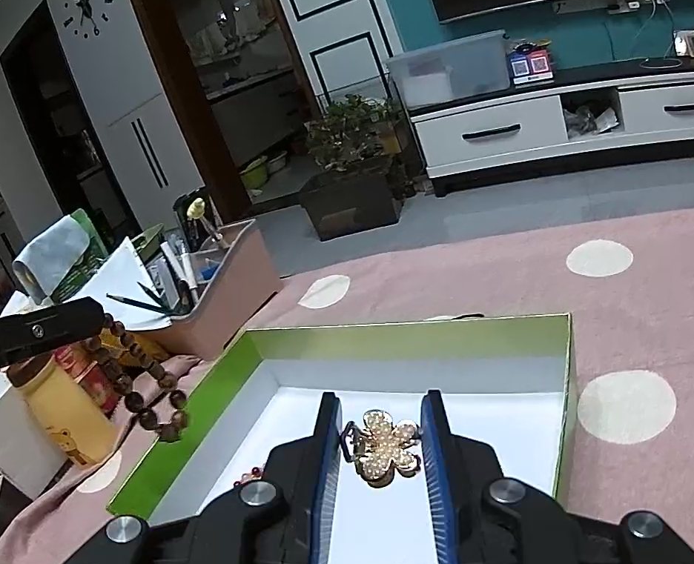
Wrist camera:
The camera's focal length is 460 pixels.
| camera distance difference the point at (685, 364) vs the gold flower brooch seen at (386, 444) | 142 mm. |
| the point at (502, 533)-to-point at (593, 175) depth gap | 1509 mm. |
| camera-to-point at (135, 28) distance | 2198 mm. |
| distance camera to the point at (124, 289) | 556 mm. |
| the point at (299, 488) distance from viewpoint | 81 mm. |
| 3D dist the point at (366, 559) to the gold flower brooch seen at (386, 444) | 175 mm. |
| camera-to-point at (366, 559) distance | 244 mm. |
